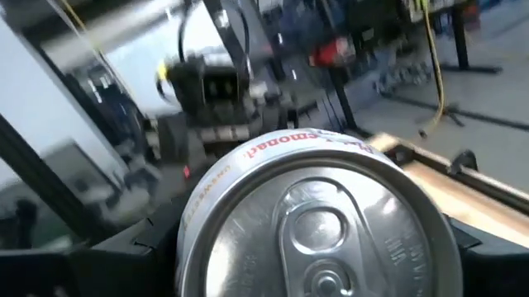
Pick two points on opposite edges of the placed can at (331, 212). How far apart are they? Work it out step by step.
Actual size ≈ 6.5 cm
Opposite edges: (184, 212), (440, 212)
Size in pixels = 440 - 184 = 256 px
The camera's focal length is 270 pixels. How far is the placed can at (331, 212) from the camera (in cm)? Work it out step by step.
Distance = focal length × actual size / size in pixels = 270 × 6.5 / 256 = 6.9 cm
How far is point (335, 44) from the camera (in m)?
2.75
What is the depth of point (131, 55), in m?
3.08
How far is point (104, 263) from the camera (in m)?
0.04
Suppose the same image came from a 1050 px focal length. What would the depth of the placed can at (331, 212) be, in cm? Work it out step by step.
Distance = focal length × actual size / size in pixels = 1050 × 6.5 / 256 = 26.7 cm
